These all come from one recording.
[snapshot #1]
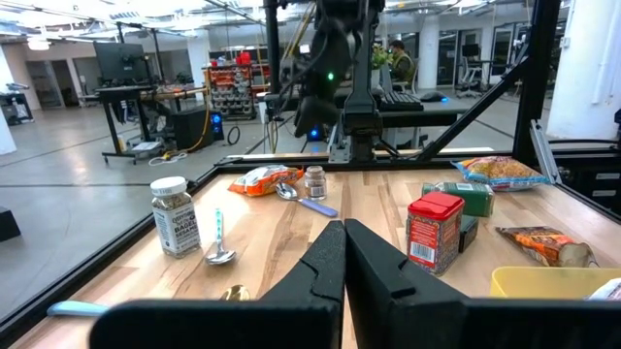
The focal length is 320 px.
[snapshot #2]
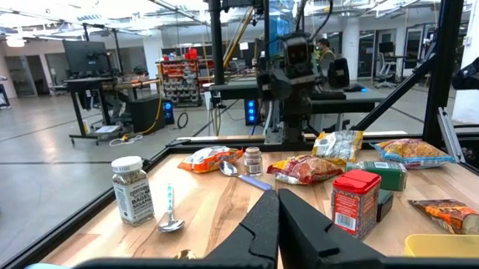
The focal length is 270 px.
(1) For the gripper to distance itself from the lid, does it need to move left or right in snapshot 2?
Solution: Right
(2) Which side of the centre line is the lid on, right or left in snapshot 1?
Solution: Left
